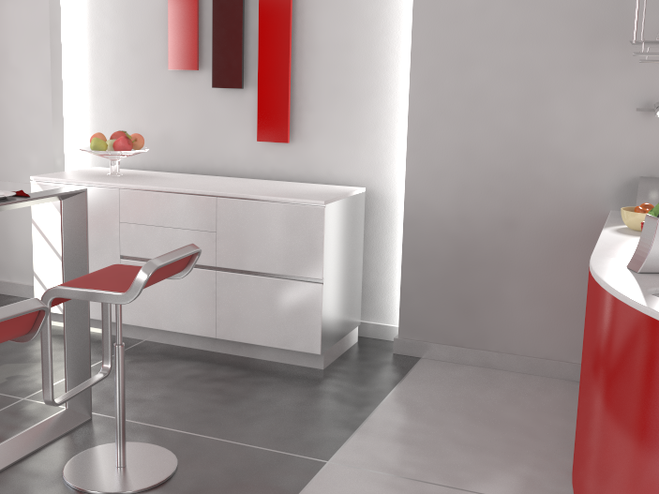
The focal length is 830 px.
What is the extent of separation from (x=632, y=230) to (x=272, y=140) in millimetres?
2138

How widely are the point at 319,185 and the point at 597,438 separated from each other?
2.46 m

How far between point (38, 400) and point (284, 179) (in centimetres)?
187

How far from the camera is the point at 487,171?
13.8 ft

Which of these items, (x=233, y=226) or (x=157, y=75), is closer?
(x=233, y=226)

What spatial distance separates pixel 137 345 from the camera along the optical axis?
15.0ft

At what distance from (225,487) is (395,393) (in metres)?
1.19

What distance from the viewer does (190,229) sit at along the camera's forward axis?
4.38 metres

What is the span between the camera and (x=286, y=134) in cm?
476

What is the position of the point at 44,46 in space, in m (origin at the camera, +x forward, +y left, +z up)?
(5.09, 1.76, 1.24)

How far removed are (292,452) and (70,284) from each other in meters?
1.11

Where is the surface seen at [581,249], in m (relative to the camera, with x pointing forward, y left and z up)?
(4.12, -1.25, -0.01)

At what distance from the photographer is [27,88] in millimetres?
5192

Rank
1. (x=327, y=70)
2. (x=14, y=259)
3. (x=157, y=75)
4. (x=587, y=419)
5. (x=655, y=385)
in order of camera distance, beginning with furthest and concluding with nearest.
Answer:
(x=14, y=259) > (x=157, y=75) > (x=327, y=70) > (x=587, y=419) > (x=655, y=385)

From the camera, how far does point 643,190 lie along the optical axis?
3756 mm

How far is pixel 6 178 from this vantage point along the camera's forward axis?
17.6ft

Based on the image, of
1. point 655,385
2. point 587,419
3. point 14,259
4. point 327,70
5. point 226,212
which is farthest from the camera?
point 14,259

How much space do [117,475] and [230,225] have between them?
5.12 ft

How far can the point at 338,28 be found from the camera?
4.60 metres

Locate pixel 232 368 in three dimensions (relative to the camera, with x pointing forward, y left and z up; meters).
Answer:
(4.26, 0.49, -0.62)

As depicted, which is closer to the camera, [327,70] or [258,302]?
[258,302]

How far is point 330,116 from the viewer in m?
4.70

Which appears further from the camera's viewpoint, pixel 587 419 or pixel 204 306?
pixel 204 306
